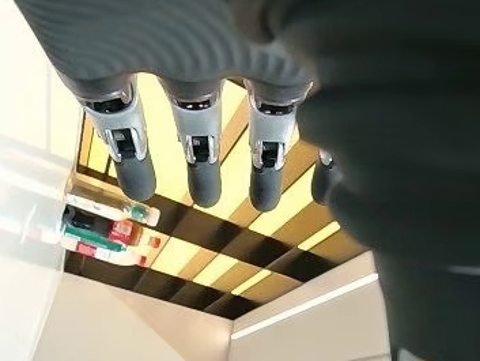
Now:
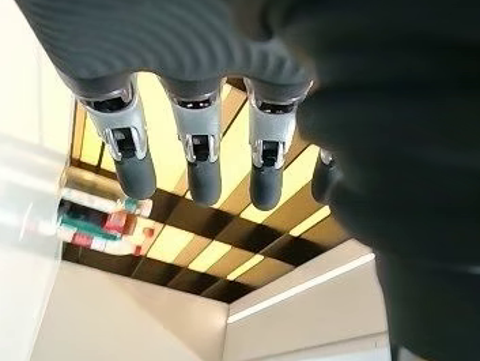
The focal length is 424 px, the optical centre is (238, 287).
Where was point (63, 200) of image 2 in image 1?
[67, 207]
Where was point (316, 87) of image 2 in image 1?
on the gripper
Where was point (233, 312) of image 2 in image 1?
[237, 329]
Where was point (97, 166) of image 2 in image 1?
[104, 174]
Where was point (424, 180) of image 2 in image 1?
on the gripper
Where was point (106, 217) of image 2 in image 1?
[111, 225]
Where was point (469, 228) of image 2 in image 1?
on the gripper
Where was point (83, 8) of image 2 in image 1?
on the gripper
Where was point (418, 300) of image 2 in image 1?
on the gripper
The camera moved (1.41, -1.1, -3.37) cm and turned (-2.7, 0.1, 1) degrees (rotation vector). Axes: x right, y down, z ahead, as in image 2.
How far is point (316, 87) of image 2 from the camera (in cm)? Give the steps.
Same point in image 1: it moves with the camera, so can't triangulate
Depth ≈ 6.6 cm
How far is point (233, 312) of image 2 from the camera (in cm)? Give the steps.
Same point in image 1: (237, 329)
Lens distortion: small
With the camera's turn undone = (237, 329) rotated by (2.7, -0.1, -1) degrees = (237, 309)
Shift in x = 237 - 233 = 4 px, too small to triangulate
Depth ≈ 153.5 cm
